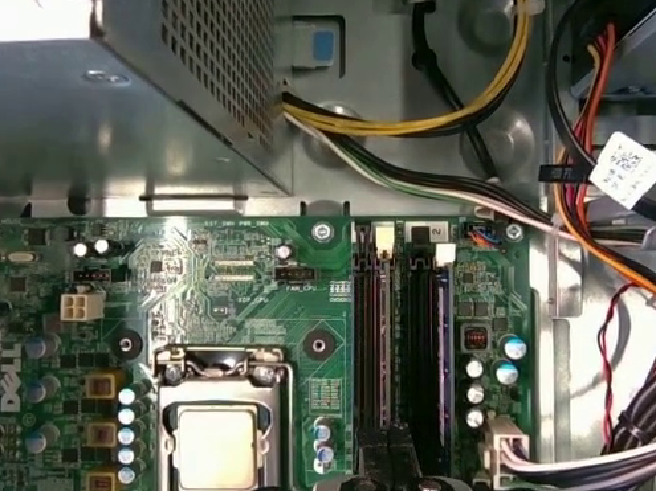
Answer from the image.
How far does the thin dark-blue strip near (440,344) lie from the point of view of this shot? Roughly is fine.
19 centimeters

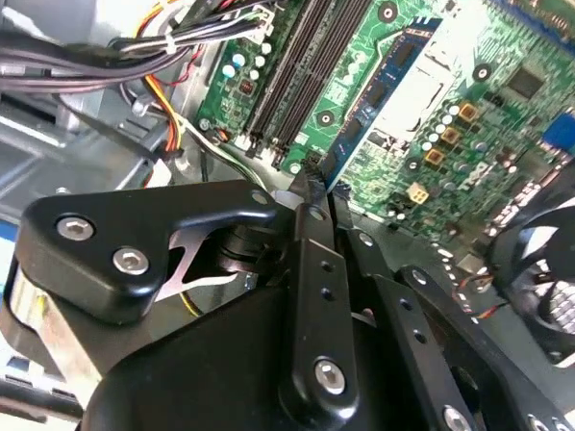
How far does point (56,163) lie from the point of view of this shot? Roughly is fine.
18 centimeters

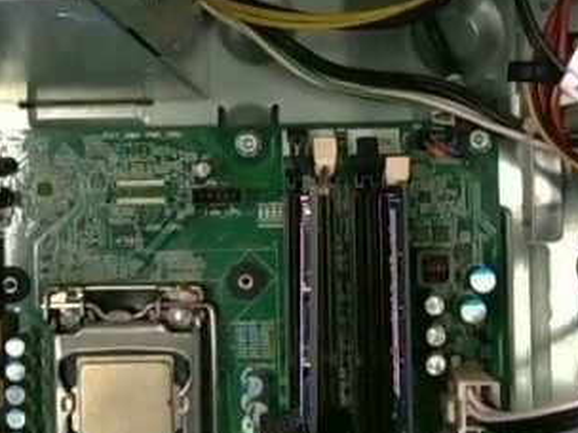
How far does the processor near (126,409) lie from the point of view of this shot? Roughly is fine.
24 centimeters

